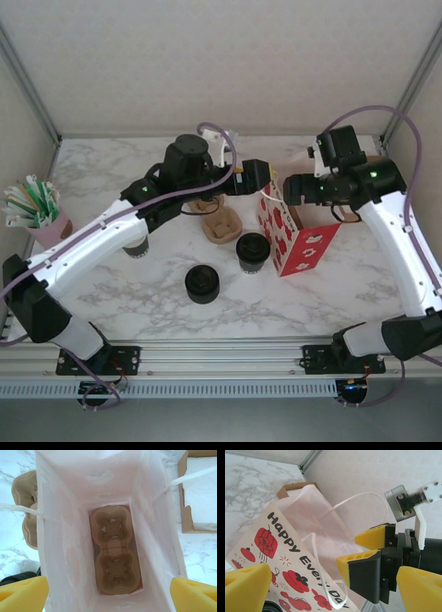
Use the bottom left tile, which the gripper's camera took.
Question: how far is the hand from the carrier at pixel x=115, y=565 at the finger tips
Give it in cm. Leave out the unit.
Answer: 25.1

